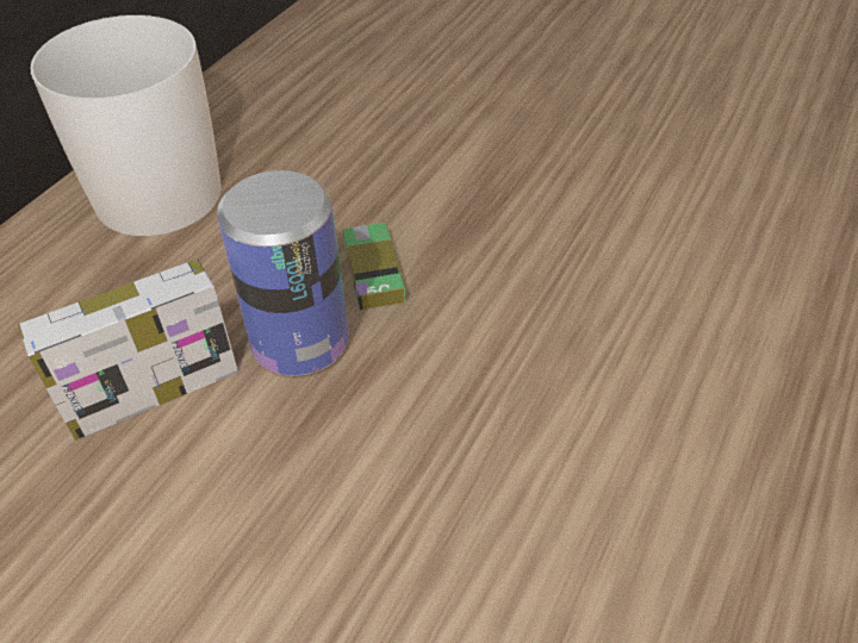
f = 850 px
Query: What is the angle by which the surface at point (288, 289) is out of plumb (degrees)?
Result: Roughly 0°
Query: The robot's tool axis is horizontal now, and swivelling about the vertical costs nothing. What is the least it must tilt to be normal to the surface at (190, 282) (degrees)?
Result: Roughly 90°
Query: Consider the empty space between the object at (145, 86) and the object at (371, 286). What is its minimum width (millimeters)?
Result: Roughly 114 mm
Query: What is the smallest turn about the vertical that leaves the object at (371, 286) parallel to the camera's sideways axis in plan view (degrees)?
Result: Roughly 77°
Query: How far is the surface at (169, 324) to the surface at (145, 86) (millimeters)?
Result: Roughly 265 mm
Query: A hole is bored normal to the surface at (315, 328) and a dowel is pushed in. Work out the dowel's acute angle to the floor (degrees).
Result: Roughly 0°
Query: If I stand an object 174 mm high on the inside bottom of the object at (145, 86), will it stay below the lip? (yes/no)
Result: No
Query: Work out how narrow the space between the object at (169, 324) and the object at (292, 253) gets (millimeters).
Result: Roughly 13 mm
